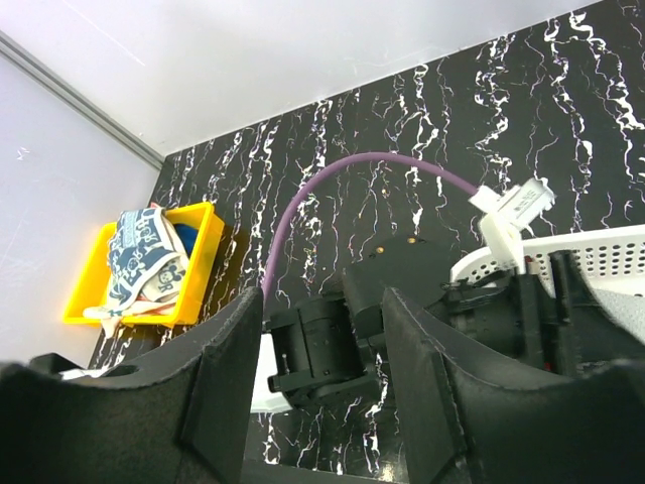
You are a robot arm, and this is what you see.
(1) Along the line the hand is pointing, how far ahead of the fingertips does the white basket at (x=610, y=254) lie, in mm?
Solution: 170 millimetres
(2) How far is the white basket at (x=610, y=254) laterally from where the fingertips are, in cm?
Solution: 29.4 centimetres to the right
